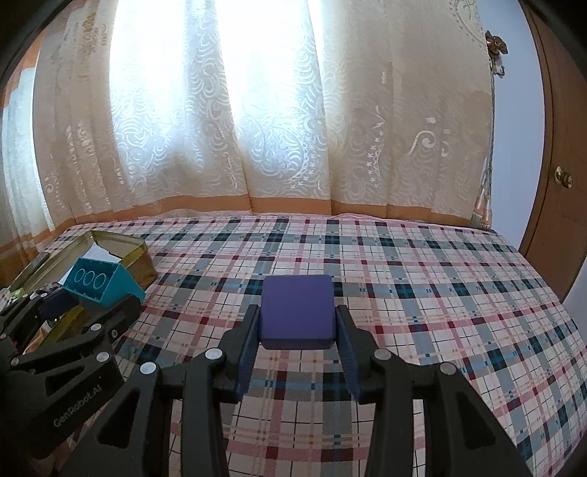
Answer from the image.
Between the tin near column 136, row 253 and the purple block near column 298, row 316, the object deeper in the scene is the tin.
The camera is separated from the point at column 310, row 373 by 15.6 centimeters.
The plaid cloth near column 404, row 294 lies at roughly 22.7 centimeters from the camera.
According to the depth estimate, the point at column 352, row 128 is 31.0 centimeters from the camera.
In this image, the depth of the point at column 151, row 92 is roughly 28.8 centimeters.
